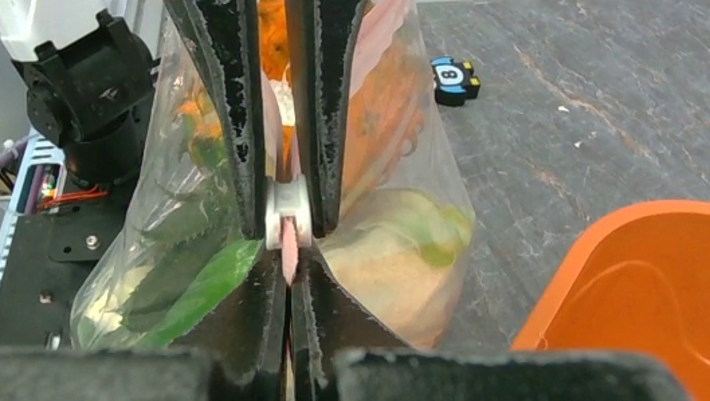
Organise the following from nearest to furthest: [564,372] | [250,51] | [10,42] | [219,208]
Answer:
[564,372] < [250,51] < [219,208] < [10,42]

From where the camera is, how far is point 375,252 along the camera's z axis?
0.229 meters

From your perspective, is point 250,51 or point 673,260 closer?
point 250,51

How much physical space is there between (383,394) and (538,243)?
0.474m

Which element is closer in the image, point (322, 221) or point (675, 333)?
point (322, 221)

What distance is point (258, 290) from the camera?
103 millimetres

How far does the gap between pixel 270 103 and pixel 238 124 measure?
14 mm

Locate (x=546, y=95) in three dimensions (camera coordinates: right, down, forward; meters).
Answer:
(0.189, -0.105, 0.596)

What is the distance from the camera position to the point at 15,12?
1.109 feet

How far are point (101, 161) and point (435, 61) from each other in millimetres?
336

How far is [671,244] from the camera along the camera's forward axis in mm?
310

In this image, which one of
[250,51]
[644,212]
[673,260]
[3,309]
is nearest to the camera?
[250,51]

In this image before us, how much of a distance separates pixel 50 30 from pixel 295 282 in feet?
1.075

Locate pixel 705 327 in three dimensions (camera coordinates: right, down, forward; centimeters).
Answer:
(19.4, 7.1, 34.6)

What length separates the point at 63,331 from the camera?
0.395 meters

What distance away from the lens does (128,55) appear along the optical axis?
39.2cm

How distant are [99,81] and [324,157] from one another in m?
0.327

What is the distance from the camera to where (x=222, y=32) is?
96mm

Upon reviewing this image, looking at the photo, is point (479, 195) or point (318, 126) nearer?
point (318, 126)

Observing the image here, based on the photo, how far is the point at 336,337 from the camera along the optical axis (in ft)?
0.273

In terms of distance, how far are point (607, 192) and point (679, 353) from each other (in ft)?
0.611

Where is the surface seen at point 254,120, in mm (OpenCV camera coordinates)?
(-19, -15, 107)

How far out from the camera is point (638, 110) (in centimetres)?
59.2
